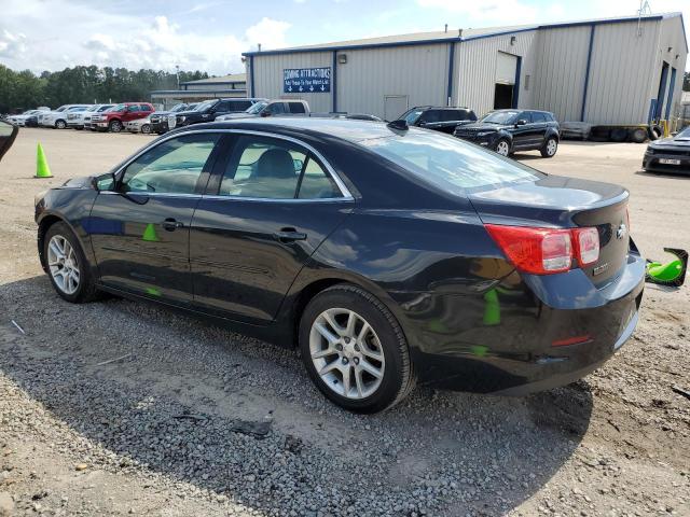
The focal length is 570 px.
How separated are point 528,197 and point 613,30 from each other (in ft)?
114

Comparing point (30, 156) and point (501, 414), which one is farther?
point (30, 156)

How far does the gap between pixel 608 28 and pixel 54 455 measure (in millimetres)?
36375

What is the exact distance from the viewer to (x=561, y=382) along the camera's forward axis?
2746mm

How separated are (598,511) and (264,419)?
171 cm

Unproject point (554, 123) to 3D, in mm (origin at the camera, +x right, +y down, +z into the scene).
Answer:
(7356, -4746, 19953)

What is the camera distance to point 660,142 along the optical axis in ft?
49.5

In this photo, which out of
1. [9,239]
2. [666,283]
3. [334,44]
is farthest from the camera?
[334,44]

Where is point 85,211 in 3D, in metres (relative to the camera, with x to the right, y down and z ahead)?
(-2.04, -0.37, 4.48)

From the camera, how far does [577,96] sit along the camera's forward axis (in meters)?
33.9

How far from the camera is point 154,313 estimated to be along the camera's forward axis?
468cm

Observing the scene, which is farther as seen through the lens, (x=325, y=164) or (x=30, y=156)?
(x=30, y=156)

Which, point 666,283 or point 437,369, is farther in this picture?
point 666,283

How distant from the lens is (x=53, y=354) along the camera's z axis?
389cm

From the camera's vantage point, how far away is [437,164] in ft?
10.9

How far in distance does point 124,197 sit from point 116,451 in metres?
2.03

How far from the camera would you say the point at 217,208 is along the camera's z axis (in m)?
3.60

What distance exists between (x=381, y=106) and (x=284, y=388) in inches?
1156

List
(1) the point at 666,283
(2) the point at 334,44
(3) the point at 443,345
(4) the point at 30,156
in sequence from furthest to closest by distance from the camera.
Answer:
(2) the point at 334,44 → (4) the point at 30,156 → (1) the point at 666,283 → (3) the point at 443,345

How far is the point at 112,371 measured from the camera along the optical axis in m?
3.68

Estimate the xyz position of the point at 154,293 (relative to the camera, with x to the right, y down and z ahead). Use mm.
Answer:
(-1360, 251, 4066)

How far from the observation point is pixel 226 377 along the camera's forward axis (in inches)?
143

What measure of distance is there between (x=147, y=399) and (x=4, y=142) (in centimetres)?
334
